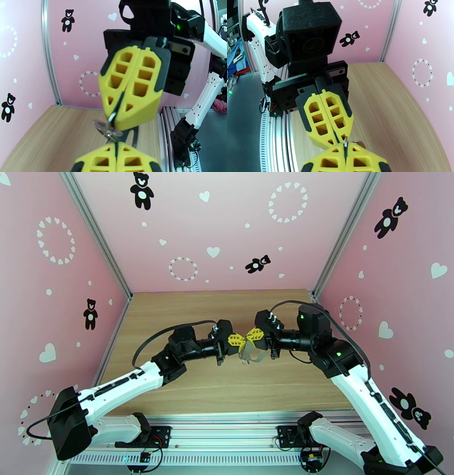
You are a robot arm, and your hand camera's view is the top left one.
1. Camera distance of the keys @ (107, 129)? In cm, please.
about 8.1 centimetres
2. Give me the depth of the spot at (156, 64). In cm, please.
about 8.8 centimetres
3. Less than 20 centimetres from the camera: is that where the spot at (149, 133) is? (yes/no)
no
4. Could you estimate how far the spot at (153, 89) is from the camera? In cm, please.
about 8.1 centimetres
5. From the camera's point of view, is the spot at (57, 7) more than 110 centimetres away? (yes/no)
no
